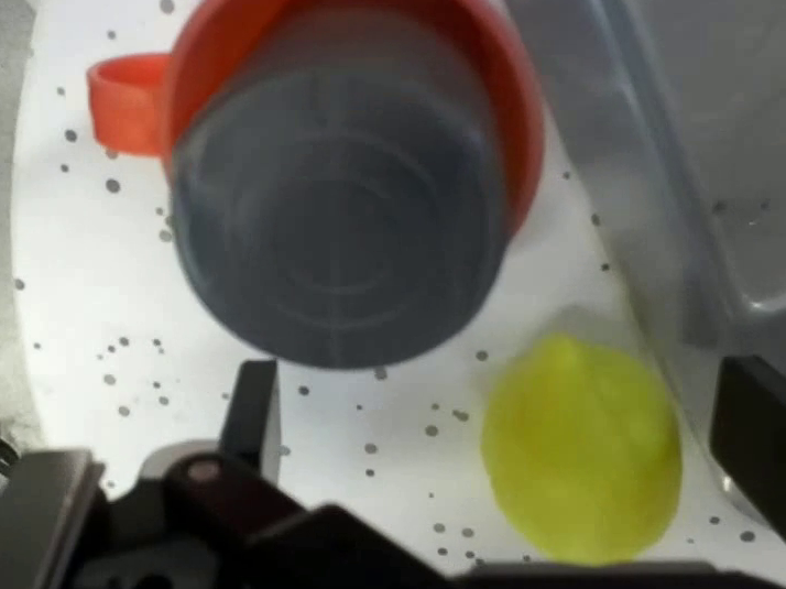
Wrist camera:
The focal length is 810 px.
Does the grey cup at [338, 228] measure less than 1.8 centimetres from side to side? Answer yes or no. no
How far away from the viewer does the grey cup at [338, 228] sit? 9.8 centimetres
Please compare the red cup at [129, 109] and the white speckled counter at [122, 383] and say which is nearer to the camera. the red cup
